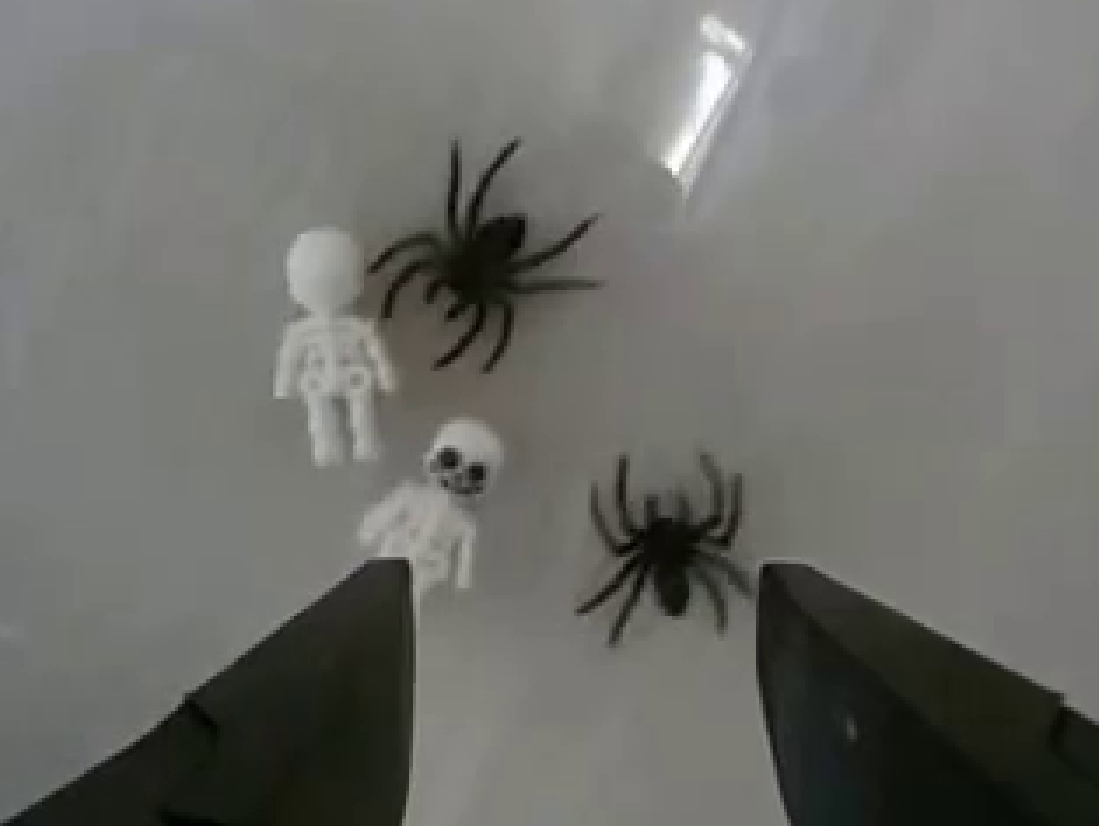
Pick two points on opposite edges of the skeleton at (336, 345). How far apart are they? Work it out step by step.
Actual size: about 3.5 cm
Edge pixels: (336, 232), (336, 463)
Size in the image = 463 - 232 = 231 px
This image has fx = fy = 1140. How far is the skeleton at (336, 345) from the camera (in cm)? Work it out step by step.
Distance = focal length * actual size / size in the image = 1140 * 3.5 / 231 = 17.3 cm
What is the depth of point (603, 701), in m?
0.191
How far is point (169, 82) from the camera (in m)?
0.170
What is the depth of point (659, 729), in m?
0.193
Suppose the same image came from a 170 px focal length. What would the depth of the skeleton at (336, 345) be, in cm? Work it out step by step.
Distance = focal length * actual size / size in the image = 170 * 3.5 / 231 = 2.6 cm
